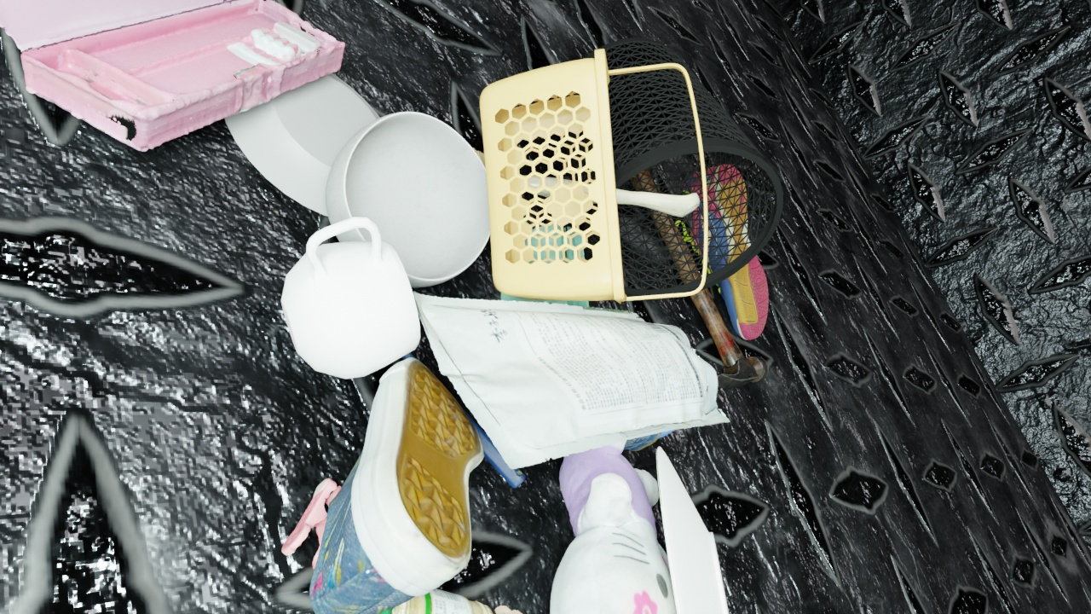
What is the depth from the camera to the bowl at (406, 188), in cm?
62.0
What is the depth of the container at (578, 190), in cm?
62.2
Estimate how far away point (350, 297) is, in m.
0.466
